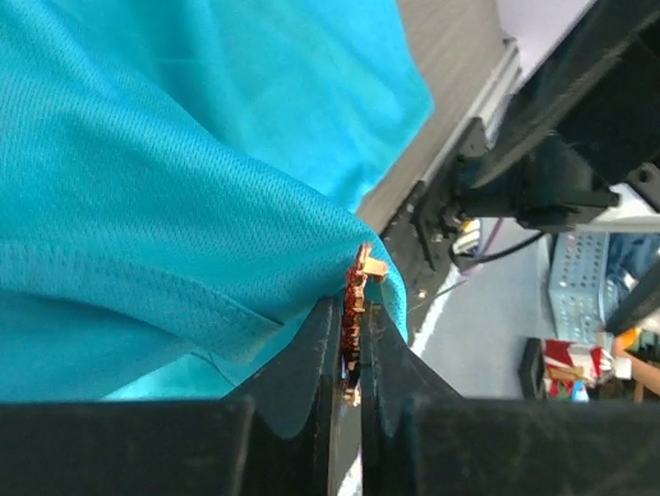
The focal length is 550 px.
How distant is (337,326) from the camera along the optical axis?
11.7cm

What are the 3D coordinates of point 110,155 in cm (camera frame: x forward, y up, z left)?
(17.8, 3.0, 7.0)

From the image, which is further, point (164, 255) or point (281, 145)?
point (281, 145)

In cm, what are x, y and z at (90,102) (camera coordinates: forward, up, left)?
(18.4, 4.8, 7.9)

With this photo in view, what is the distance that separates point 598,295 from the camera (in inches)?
34.24

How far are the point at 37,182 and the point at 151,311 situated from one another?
0.199ft

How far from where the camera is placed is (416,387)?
83mm

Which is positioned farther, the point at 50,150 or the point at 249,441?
the point at 50,150

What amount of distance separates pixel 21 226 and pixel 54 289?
1.43 inches

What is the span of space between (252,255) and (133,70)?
13.4cm

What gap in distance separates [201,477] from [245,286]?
0.410 feet

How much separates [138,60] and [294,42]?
0.119 metres

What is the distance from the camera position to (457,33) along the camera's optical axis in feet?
1.903

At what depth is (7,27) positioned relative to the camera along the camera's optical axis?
18.4cm

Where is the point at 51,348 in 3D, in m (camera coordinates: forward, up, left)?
(0.170, -0.030, 0.084)

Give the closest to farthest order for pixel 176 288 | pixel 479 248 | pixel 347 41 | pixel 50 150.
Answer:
pixel 176 288
pixel 50 150
pixel 347 41
pixel 479 248

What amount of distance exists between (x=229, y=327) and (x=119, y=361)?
37mm

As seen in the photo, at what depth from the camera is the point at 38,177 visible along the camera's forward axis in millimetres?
177

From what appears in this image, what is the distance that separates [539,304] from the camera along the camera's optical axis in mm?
896

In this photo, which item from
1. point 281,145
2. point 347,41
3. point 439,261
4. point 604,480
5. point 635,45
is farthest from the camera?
point 439,261

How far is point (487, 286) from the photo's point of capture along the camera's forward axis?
0.671 metres

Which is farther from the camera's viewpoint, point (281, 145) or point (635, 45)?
point (281, 145)

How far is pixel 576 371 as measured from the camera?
84.8 centimetres
